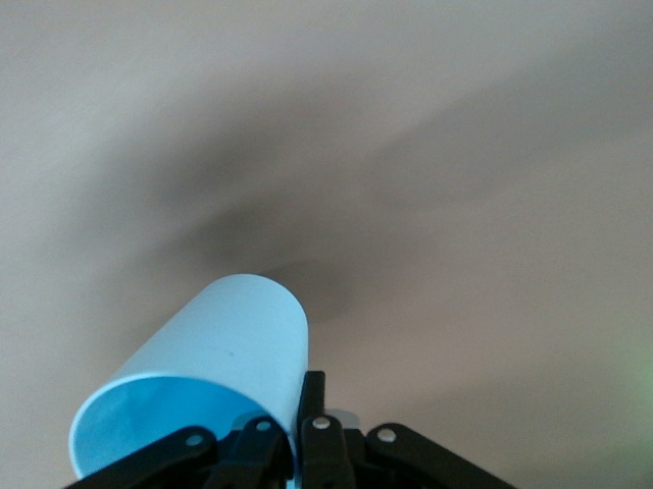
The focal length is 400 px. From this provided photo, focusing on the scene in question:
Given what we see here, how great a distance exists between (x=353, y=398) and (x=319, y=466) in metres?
0.38

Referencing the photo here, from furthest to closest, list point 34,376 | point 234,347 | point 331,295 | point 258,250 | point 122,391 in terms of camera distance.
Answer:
point 34,376 → point 331,295 → point 258,250 → point 122,391 → point 234,347

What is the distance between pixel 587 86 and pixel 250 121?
24.5cm

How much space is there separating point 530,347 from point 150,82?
16.56 inches

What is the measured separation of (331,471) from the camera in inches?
3.50

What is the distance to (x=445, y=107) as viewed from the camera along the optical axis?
28.9cm

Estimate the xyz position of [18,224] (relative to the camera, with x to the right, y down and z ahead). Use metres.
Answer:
(-0.274, -0.019, 0.345)

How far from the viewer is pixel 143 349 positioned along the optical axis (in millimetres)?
123

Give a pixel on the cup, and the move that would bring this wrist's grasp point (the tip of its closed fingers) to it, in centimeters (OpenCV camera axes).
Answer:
(230, 351), offset (-1.9, -2.8, -4.6)

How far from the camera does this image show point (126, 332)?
1.320ft

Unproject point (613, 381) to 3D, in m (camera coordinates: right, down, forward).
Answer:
(0.310, 0.148, 0.425)

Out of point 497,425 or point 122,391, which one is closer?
point 122,391

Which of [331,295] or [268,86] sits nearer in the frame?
[268,86]

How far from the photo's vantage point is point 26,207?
0.34 metres

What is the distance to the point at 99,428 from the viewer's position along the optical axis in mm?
131

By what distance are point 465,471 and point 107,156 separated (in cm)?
32.7

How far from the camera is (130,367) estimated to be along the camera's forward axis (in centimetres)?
11.4

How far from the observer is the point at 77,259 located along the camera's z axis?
1.182 ft
